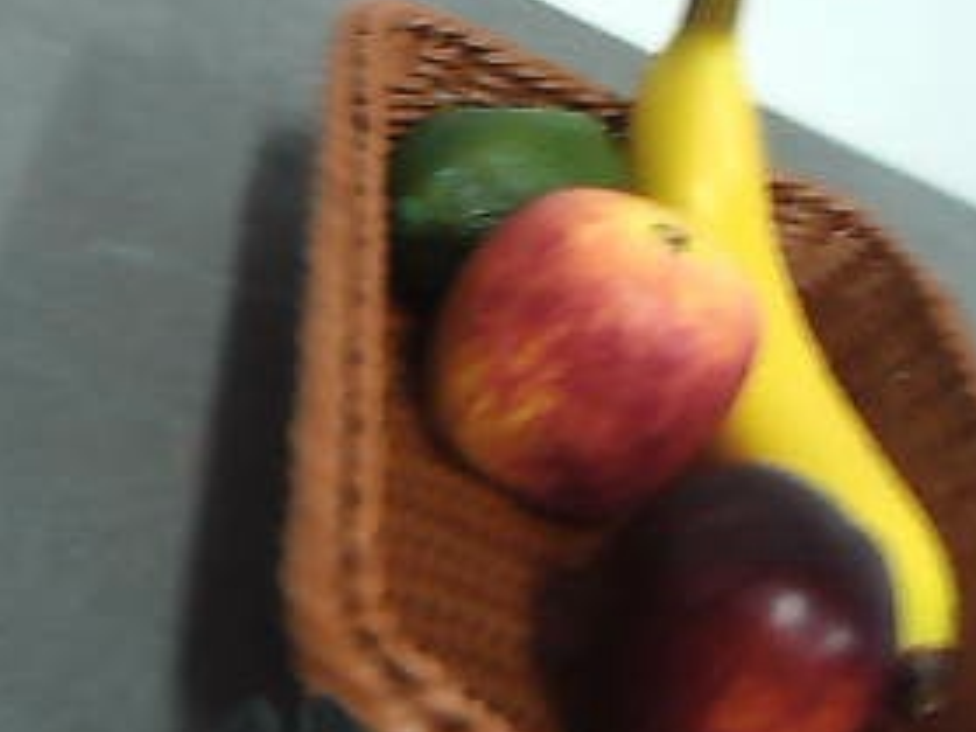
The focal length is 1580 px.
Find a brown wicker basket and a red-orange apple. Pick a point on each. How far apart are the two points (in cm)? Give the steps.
Brown wicker basket: pixel (442, 614), depth ~ 32.7 cm
Red-orange apple: pixel (589, 348), depth ~ 33.7 cm
Offset across the image ~ 6.4 cm
Depth offset = 33.7 - 32.7 = 1.0 cm
Straight-line distance = sqrt(offset across the image**2 + depth offset**2) = sqrt(6.4**2 + 1.0**2) = 6.5 cm
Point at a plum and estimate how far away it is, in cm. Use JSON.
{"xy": [739, 639], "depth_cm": 28.1}
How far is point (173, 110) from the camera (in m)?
0.476
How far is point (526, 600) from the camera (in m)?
0.346
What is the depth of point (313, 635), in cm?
22.7
